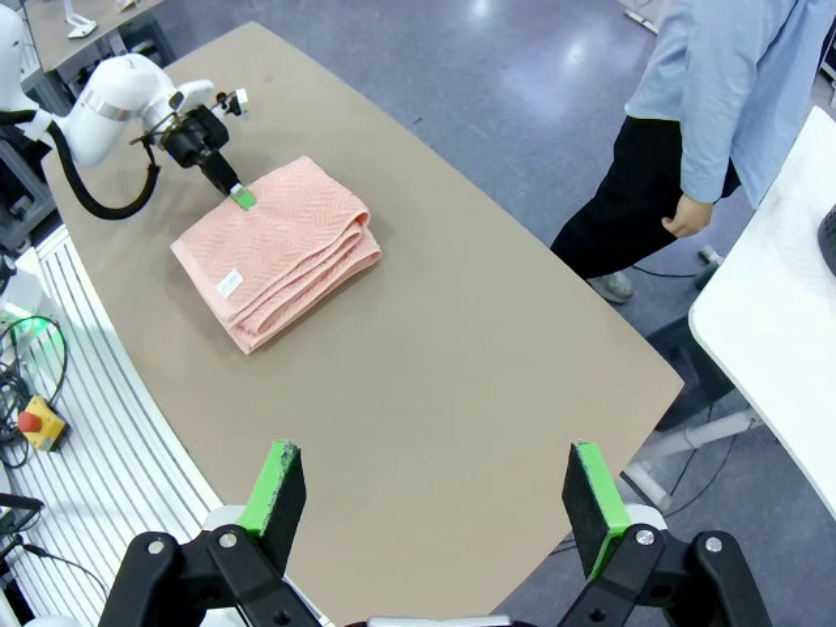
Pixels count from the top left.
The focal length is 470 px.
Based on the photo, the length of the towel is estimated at 25.3 centimetres.
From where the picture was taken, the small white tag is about 61.5 centimetres away.
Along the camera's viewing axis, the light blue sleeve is 48.8 centimetres out.
